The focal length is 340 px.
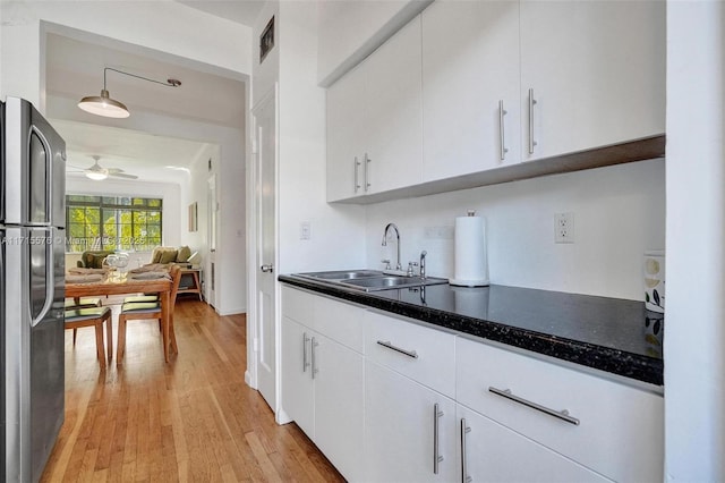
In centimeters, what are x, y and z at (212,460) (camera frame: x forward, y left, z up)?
(171, 76, -111)

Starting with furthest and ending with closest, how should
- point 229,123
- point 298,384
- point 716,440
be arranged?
point 229,123 > point 298,384 > point 716,440

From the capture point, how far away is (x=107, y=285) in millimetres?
3119

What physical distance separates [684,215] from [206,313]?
5.66 m

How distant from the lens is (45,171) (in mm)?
1554

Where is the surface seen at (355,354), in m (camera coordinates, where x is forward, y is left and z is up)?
(1.39, 0.03, -0.46)

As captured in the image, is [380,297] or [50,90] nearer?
[380,297]

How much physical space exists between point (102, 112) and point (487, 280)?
3644 mm

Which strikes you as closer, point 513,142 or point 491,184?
point 513,142

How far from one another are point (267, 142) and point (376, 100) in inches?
34.5

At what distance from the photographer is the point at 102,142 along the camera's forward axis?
5.65 metres

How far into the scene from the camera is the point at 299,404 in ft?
6.10

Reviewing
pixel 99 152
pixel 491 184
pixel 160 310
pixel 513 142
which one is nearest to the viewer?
pixel 513 142

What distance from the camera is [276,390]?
83.4 inches

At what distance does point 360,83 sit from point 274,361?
177 cm

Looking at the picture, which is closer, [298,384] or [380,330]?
[380,330]

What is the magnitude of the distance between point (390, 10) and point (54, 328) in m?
2.28

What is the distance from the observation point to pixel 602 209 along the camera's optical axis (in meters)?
1.21

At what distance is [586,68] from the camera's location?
0.97m

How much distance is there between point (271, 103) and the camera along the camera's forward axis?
224 cm

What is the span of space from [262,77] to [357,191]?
1179mm

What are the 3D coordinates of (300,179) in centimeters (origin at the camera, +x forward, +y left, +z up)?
(220, 40, 40)

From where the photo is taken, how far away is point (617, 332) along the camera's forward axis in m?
0.76
